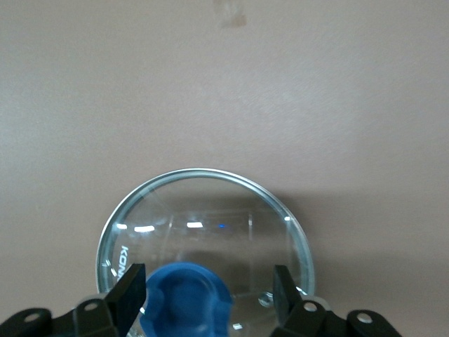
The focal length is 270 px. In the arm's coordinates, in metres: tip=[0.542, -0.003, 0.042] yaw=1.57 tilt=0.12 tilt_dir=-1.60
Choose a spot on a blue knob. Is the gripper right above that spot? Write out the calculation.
Blue knob: pixel (186, 298)
Going straight down, the gripper lands at: (212, 268)
Offset right in the picture ~ -0.016 m
Offset up in the picture ~ -0.020 m
Picture right, in the arm's axes = (cos(yaw), sin(yaw)) = (cos(1.57), sin(1.57)) = (0.001, 1.000)
Picture up, in the arm's axes = (-sin(yaw), cos(yaw)) = (-1.000, 0.001)
Move = offset right * picture right + offset up * picture up = -0.016 * (0.001, 1.000) + (-0.020) * (-1.000, 0.001) = (0.020, -0.016) m
Target = tip + move = (0.542, -0.003) + (0.020, -0.016) = (0.562, -0.019) m
Distance to move = sqrt(0.020**2 + (-0.016)**2) = 0.026 m
Lined up (within 0.02 m)? 0.026 >= 0.02, so no
